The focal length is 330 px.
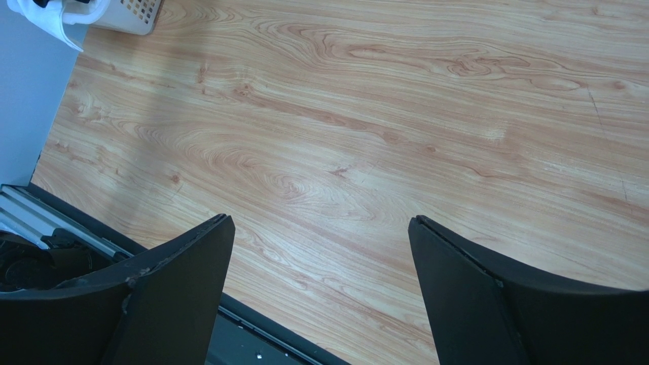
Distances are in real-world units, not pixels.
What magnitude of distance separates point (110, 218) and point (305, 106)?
380 millimetres

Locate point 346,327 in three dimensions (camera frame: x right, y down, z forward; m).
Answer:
(0.030, 0.168, 0.376)

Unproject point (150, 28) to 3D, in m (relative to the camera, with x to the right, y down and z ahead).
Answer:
(-0.293, -0.264, 0.558)

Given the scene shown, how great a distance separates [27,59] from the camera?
0.607m

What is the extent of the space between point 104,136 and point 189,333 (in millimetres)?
594

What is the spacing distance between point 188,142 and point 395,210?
0.328m

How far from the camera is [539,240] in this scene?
1.052 ft

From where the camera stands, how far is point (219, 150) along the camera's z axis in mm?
477

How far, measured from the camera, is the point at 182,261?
0.320 ft

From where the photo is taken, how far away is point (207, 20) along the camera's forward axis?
20.66 inches

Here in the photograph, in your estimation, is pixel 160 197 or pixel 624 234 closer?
pixel 624 234

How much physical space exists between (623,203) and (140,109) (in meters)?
0.652

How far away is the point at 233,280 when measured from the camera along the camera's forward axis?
43.8 cm

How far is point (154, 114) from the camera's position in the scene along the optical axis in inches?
21.14

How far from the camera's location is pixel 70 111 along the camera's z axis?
2.026 feet

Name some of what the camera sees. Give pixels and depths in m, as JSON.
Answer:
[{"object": "bench", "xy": [381, 114], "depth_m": 0.397}]

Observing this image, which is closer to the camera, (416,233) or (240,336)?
(416,233)

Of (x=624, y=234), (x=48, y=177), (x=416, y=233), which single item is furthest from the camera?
(x=48, y=177)
